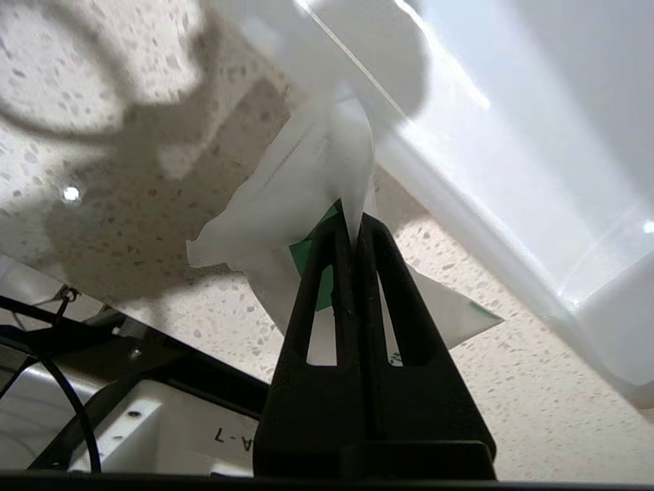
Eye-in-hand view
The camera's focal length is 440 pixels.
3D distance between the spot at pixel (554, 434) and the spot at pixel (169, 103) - 37.2 centimeters
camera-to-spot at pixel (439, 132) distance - 33.3 centimeters
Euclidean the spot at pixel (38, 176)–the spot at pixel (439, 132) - 26.2 centimeters
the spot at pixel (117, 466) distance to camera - 37.0 centimeters
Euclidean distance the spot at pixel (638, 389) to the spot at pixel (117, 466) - 43.9 centimeters
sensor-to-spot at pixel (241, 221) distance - 13.6 centimeters
